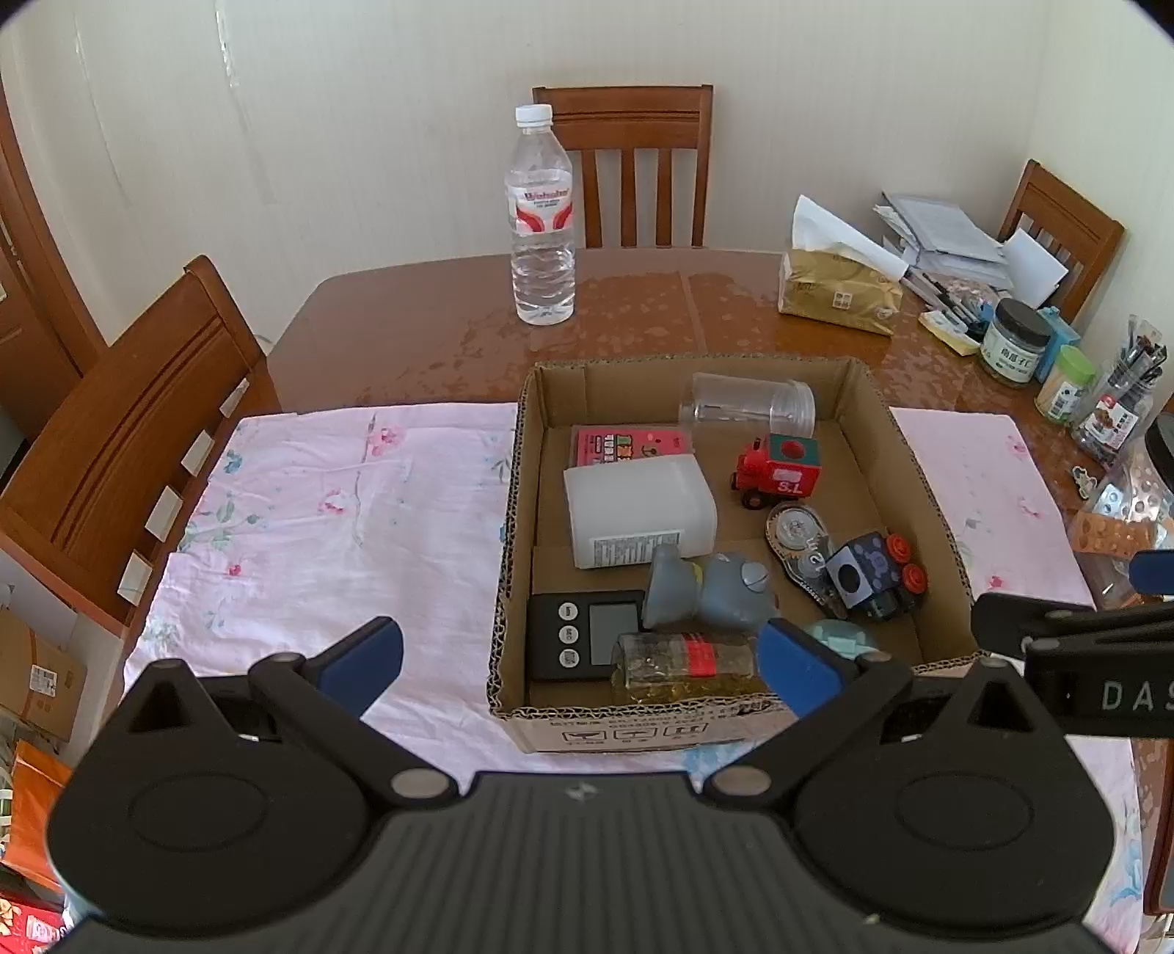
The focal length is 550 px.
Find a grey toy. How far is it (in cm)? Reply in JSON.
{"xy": [727, 594], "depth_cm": 26.3}
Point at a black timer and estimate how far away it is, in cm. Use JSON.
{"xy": [572, 630], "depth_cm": 29.7}
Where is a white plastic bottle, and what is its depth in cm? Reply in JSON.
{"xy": [540, 177], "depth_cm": 42.0}
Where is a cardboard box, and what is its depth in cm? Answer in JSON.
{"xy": [870, 485], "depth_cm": 36.2}
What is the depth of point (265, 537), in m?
0.376
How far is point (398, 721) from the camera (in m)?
0.287
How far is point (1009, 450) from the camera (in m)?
0.397
